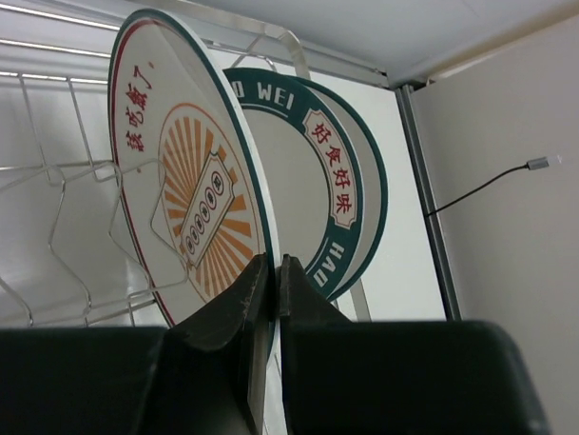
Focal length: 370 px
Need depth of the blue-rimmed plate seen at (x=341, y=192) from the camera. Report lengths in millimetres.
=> 235
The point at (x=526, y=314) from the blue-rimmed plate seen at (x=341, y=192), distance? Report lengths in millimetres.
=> 751
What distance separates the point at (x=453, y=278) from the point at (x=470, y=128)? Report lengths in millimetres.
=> 344
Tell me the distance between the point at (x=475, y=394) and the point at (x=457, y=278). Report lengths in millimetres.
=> 928
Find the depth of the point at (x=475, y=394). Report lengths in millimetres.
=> 30
